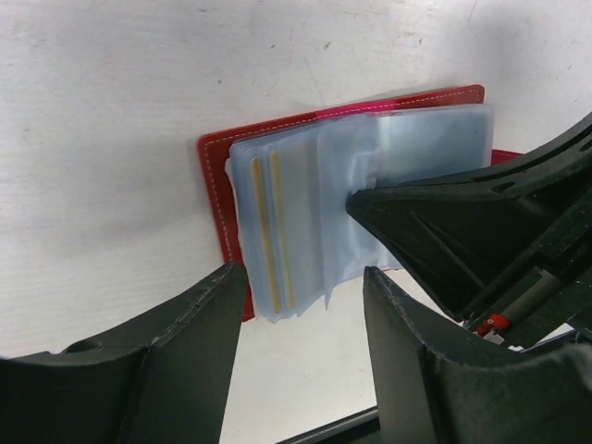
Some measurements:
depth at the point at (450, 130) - 212 mm
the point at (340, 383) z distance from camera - 290 mm
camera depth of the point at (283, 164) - 184 mm
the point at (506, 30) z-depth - 223 mm
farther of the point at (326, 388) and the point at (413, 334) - The point at (326, 388)
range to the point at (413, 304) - 101 mm
